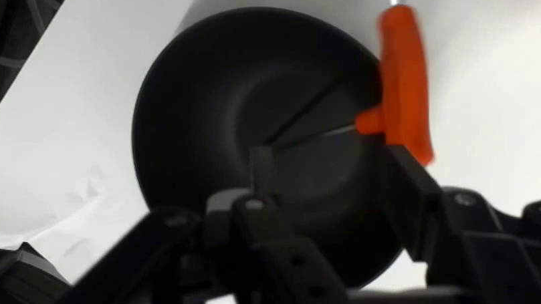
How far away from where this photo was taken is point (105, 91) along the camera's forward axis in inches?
16.92

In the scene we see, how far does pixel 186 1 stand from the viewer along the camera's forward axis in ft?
1.231

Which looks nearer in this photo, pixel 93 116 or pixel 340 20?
pixel 340 20

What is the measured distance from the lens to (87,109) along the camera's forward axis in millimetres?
444

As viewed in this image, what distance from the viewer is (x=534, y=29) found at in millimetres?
296

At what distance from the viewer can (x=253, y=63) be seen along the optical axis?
0.341 metres

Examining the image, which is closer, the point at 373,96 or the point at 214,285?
the point at 214,285

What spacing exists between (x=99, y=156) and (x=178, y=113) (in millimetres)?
151

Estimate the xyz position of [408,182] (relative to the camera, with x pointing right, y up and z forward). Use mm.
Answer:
(40, -9, 141)

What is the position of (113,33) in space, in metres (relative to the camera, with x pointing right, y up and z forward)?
(-0.130, 0.098, 0.407)

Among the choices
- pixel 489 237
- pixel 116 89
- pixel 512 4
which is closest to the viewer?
pixel 489 237

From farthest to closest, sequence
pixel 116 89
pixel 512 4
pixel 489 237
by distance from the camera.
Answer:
pixel 116 89, pixel 512 4, pixel 489 237

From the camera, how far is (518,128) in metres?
0.318

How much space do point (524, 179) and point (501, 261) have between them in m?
0.266

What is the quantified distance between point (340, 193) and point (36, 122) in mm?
297

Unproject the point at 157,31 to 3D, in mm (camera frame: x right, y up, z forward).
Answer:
(-90, 97, 392)

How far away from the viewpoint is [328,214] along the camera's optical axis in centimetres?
36.9

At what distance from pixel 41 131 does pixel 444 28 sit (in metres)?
0.368

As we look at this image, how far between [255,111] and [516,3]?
0.180 meters

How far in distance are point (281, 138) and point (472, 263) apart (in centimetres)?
27.7

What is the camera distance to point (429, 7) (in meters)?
0.314

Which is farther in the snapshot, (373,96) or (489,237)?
(373,96)

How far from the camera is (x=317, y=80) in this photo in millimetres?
338
